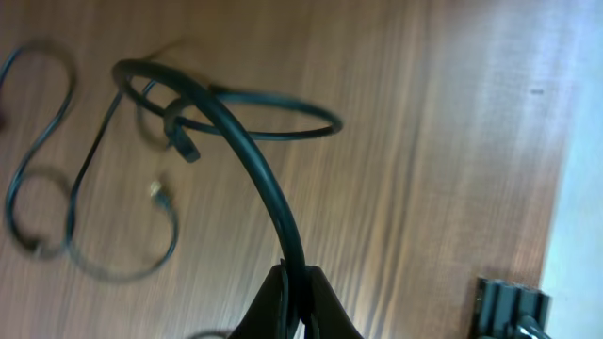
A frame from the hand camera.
<question>depth of point (561, 40)
A rough figure will do.</question>
<answer>About 32 centimeters</answer>
<question>Does point (33, 256) or point (495, 198) sit farther from the camera?</question>
<answer>Point (33, 256)</answer>
<question>From where this photo was taken, how far away is point (334, 111)? A rough figure will do.</question>
<answer>About 36 centimeters</answer>
<question>What depth does the camera see point (208, 172) at? A rough figure will do.</question>
<answer>About 39 centimeters</answer>
<question>Is point (24, 134) less than 30 centimeters away from where the picture was taken? Return a boolean.</question>
<answer>False</answer>
